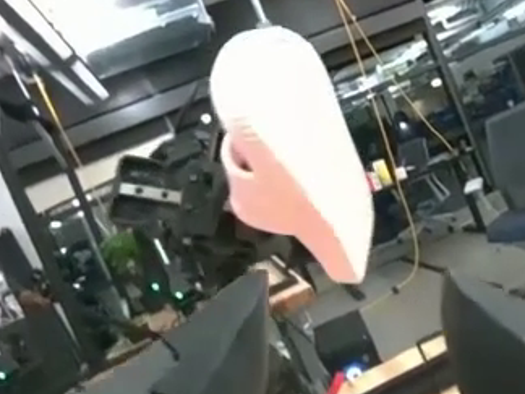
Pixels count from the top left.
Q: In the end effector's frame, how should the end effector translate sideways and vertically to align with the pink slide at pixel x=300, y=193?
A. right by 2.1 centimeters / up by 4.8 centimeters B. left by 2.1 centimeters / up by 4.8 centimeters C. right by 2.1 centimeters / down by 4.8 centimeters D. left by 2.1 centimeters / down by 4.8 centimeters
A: D
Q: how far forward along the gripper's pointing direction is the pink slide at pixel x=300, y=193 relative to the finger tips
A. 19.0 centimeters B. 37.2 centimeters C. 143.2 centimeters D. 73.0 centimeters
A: A
